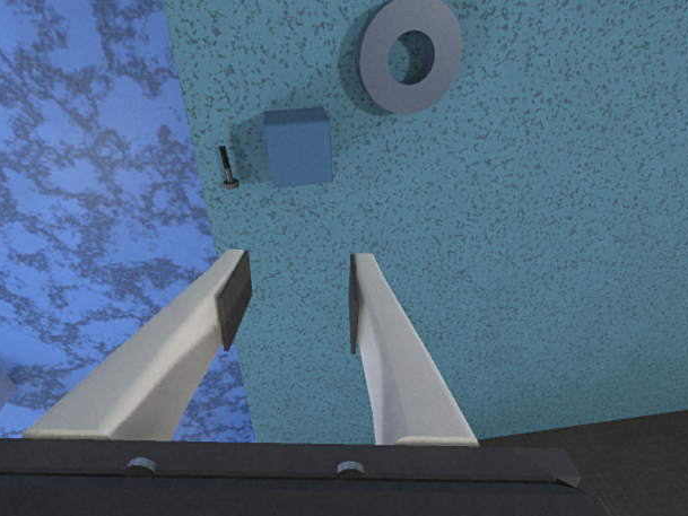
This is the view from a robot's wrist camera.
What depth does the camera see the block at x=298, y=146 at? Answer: 22.9 cm
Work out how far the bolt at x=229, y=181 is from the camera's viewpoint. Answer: 27.0 cm
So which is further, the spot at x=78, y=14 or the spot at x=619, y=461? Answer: the spot at x=78, y=14
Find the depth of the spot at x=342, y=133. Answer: 27.1 cm
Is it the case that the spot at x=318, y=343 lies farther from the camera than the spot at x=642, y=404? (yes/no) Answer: no
